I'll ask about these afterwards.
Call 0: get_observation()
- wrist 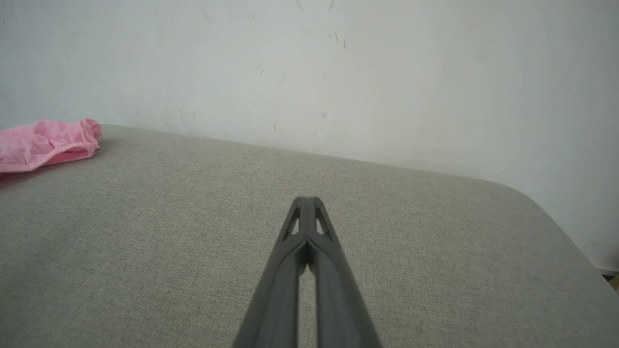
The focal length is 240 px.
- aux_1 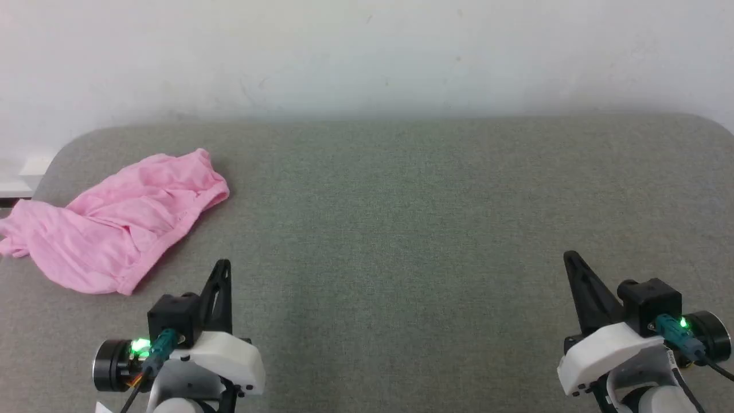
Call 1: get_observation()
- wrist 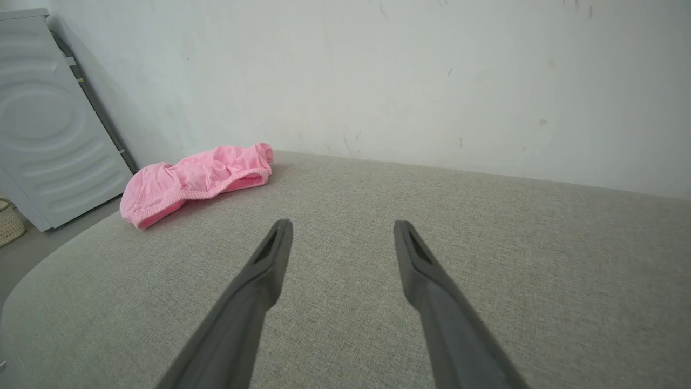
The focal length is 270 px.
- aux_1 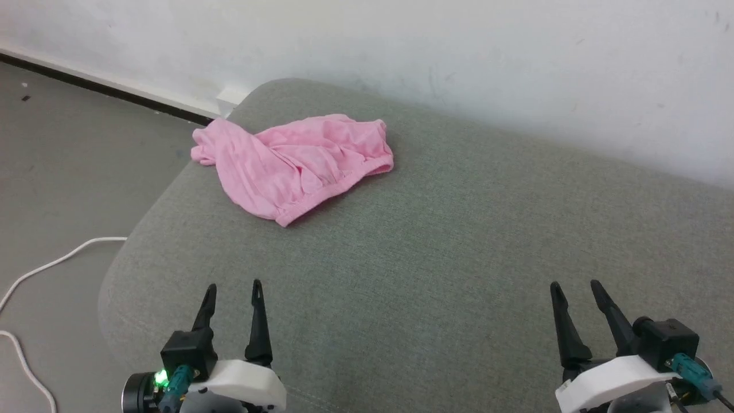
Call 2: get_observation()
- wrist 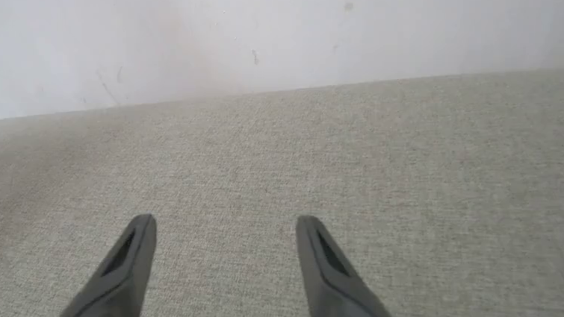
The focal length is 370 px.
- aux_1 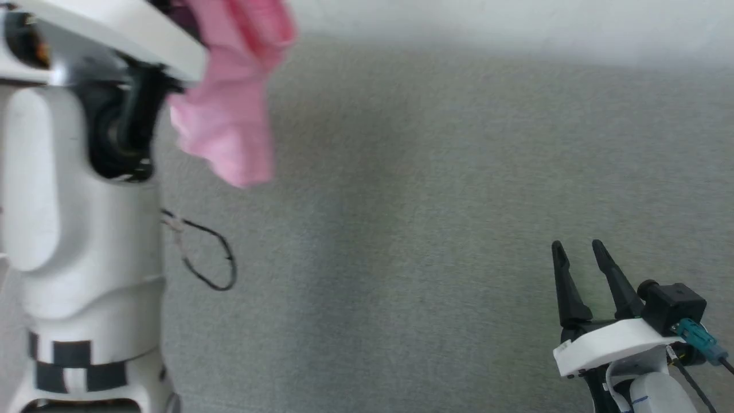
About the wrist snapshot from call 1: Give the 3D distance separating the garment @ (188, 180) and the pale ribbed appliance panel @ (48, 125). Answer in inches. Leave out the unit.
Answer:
57.4
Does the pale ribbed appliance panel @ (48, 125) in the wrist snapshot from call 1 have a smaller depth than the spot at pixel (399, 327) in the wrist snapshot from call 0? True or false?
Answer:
False.
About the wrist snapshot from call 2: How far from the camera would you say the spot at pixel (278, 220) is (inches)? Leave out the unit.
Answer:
8.1
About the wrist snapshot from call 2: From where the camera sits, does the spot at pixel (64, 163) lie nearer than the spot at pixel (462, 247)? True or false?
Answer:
False.
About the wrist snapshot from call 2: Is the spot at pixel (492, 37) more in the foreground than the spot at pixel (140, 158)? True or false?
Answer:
False.
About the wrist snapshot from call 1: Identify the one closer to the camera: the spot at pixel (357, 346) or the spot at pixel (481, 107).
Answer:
spot at pixel (357, 346)
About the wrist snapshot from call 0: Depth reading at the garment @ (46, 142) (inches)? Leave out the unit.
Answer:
15.2
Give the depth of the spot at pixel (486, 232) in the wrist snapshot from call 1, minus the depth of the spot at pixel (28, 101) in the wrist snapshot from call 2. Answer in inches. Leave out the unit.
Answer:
-14.7
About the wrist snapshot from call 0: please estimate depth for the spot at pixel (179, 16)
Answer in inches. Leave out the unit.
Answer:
20.0
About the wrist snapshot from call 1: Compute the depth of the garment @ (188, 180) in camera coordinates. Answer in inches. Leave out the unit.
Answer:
15.4
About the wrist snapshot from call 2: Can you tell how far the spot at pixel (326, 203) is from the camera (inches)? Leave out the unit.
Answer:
8.3
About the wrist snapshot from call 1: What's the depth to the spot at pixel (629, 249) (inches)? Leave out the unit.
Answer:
8.7
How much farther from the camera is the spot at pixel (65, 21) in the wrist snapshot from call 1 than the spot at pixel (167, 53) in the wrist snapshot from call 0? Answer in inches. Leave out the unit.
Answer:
21.9
